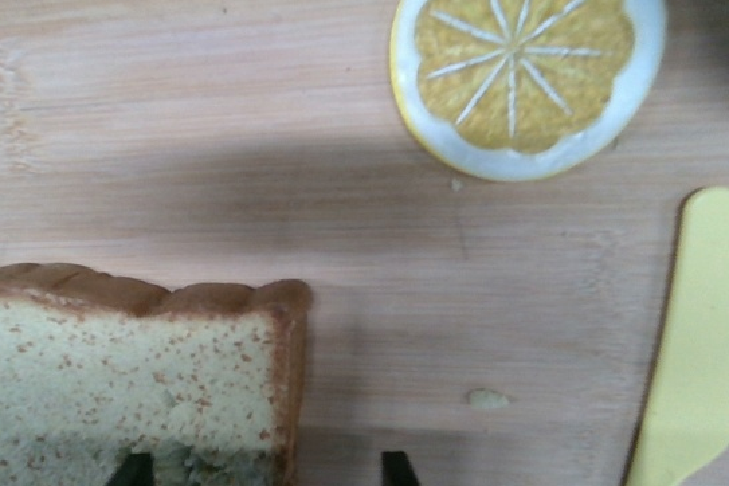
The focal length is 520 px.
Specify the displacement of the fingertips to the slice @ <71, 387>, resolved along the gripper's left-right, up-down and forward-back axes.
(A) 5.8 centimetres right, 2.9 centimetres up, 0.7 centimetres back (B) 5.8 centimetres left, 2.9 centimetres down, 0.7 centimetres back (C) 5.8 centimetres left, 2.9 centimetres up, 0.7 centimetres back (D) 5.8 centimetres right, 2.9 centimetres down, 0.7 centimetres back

C

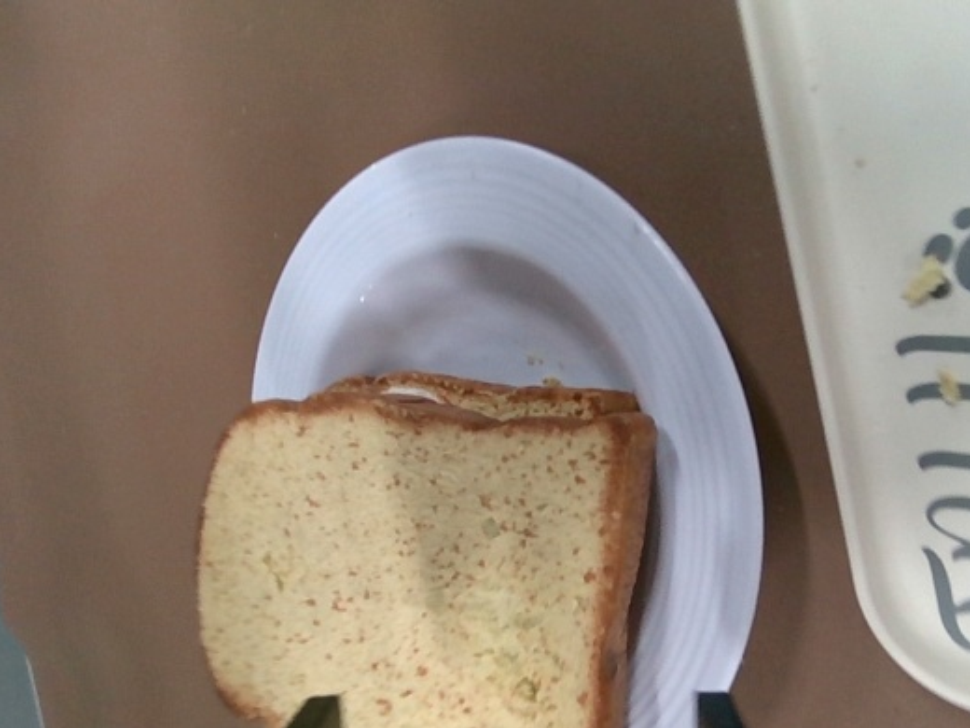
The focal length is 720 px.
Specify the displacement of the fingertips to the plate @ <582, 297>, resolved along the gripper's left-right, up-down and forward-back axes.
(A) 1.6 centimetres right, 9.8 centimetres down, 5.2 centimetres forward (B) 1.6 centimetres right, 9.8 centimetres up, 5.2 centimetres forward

B

